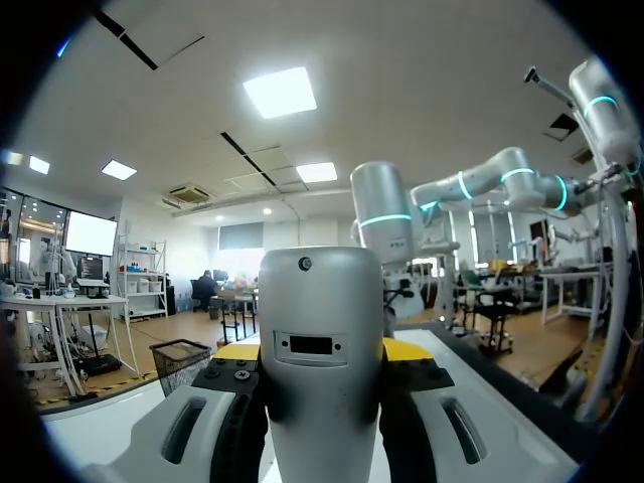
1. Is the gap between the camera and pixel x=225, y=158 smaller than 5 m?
yes
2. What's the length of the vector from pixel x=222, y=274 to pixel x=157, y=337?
My estimate is 2.92 m.
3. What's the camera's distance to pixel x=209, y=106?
Looks like 1.58 m.
